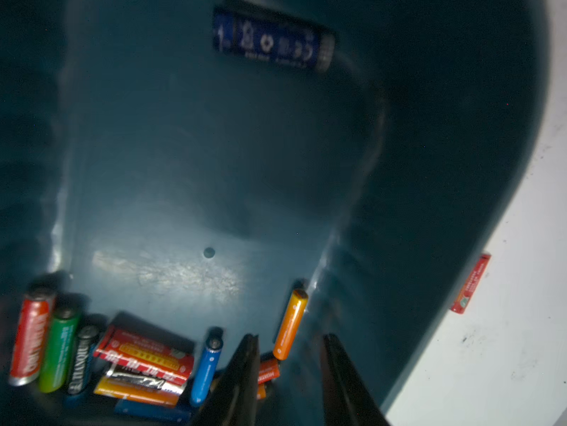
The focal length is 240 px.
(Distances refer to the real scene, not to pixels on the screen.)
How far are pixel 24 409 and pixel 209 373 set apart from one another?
0.278 ft

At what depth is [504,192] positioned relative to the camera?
0.250ft

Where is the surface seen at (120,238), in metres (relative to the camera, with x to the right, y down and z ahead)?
(-0.077, 0.011, 0.113)

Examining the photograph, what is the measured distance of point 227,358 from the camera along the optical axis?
0.151m

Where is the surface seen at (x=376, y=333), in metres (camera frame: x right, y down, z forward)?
(0.041, 0.049, 0.105)

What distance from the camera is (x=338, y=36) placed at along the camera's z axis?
0.105 metres

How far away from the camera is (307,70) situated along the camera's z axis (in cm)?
10.9

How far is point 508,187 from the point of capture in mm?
76

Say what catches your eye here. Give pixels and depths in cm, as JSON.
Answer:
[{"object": "orange battery", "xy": [291, 320], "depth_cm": 14.4}]

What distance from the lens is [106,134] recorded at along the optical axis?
0.098 meters

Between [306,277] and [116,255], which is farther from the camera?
[306,277]

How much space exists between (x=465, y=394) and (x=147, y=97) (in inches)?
14.32

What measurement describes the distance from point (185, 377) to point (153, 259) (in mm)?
66

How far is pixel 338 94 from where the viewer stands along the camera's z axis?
11.5cm

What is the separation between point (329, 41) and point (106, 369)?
184 millimetres

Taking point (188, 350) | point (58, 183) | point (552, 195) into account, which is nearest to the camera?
point (58, 183)

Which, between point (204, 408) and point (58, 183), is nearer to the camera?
point (204, 408)

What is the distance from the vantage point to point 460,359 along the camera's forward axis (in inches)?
8.87
